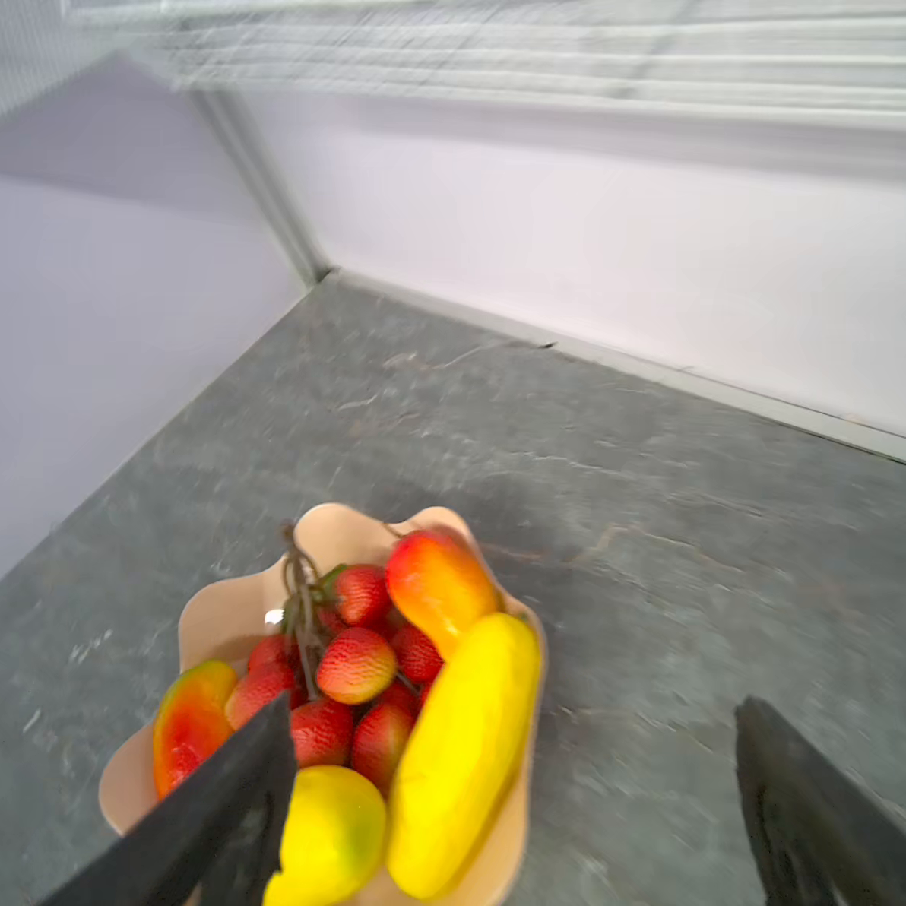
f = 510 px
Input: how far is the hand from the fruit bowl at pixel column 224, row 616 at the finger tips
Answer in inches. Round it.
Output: 13 in
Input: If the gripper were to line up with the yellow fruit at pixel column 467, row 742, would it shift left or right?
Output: left
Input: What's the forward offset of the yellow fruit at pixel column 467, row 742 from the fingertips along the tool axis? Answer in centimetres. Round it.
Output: 9 cm
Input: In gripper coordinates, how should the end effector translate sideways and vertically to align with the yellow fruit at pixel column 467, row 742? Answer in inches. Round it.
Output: left 1 in / down 5 in
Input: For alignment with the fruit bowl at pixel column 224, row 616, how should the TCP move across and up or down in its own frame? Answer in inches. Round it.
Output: left 8 in / down 7 in
